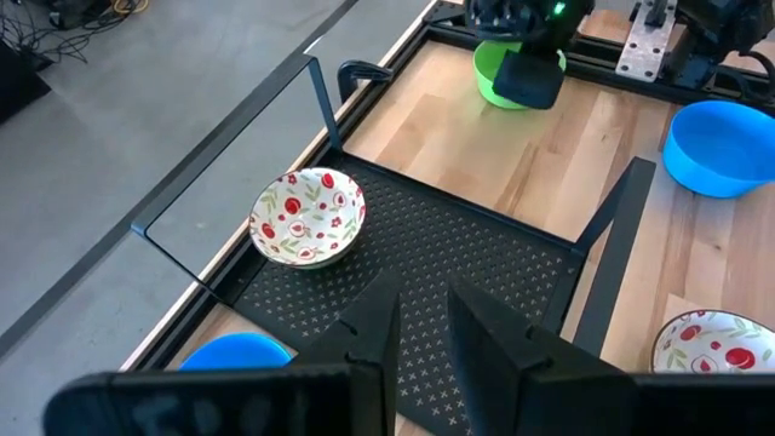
direction to move the green bowl at x=488, y=56 to reach the white floral bowl at x=308, y=213, left or right: left
Vertical direction in the photo, the white floral bowl at x=308, y=213 to the green bowl at x=488, y=56: up.
